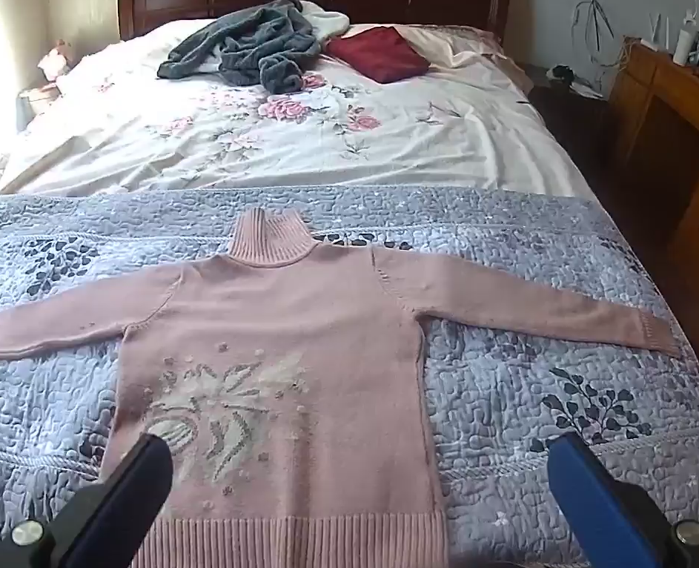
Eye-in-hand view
- depth at the point at 414,61: 58.2 inches
- depth of the point at 418,91: 54.0 inches
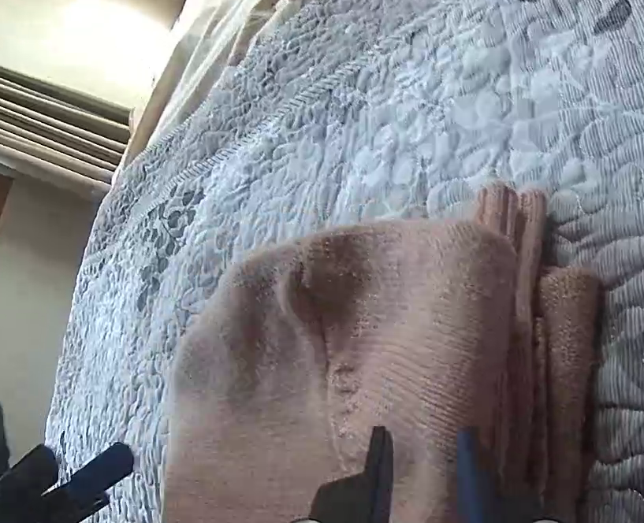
- depth at the point at 65,324: 54.1 inches
- depth of the point at 98,333: 28.8 inches
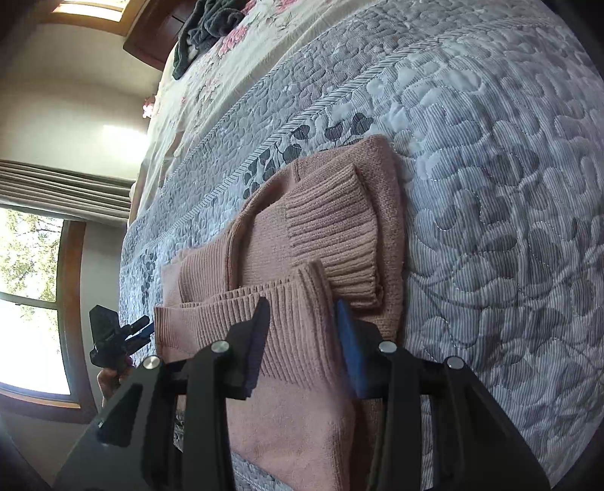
- depth at the point at 208,86: 20.3 inches
- depth of the point at 401,109: 5.5 inches
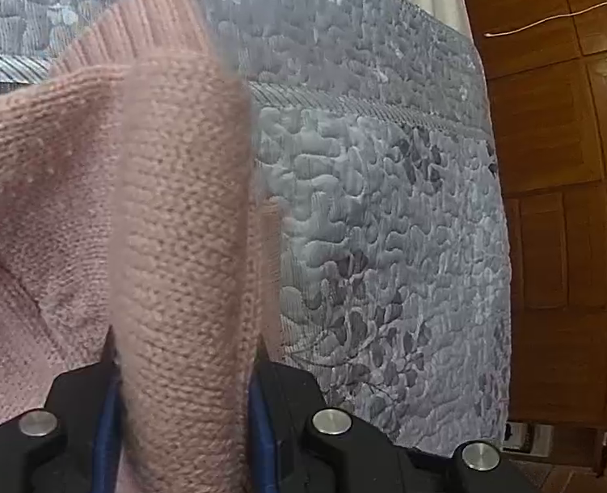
- depth at the point at 214,404: 3.5 inches
- depth of the point at 353,453: 3.0 inches
